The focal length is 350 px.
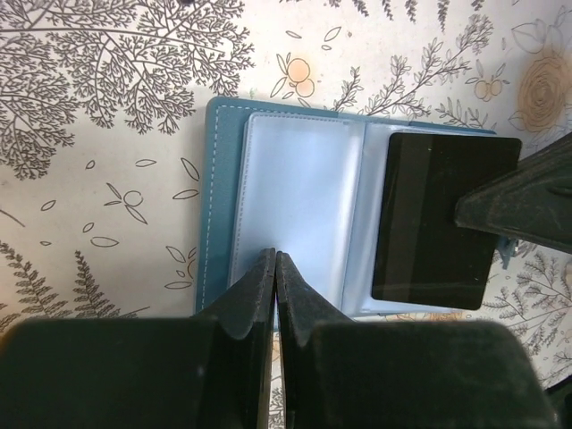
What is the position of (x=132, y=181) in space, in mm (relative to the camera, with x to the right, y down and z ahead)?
(-58, -14, 137)

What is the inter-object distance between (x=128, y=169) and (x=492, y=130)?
190mm

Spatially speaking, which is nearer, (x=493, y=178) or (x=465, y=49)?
(x=493, y=178)

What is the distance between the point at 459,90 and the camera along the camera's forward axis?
179mm

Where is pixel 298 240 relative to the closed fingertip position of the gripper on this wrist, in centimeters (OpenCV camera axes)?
(1.0, -0.8, 0.6)

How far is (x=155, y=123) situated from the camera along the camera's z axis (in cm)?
13.5

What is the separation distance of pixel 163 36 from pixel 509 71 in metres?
0.178

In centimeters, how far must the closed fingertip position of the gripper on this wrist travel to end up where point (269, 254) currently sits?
1.2

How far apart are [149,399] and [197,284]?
0.125m

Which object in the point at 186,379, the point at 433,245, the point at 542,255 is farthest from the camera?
the point at 542,255

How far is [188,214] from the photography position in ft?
0.484

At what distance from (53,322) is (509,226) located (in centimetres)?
16.7

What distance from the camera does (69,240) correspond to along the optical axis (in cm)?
13.4

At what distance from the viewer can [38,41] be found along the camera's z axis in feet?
0.380

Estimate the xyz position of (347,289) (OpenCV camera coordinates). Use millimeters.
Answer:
(34, 36, 174)

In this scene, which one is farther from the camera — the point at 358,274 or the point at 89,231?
the point at 358,274

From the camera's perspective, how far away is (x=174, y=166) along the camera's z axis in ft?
0.462

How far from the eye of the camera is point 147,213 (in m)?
0.142

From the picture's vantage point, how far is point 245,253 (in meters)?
0.148

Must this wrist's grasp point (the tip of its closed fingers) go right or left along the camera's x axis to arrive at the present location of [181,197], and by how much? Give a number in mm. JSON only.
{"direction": "left", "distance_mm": 38}

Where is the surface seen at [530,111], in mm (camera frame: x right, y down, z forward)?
(145, -61, 200)

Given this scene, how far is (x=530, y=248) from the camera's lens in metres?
0.231

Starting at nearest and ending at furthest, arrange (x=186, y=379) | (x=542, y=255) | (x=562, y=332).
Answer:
(x=186, y=379) → (x=542, y=255) → (x=562, y=332)

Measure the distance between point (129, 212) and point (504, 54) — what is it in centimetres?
20.3

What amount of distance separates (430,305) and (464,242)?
36mm

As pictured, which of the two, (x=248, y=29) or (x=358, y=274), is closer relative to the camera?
(x=248, y=29)

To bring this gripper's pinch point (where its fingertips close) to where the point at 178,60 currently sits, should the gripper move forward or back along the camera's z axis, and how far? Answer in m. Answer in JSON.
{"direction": "back", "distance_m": 0.018}
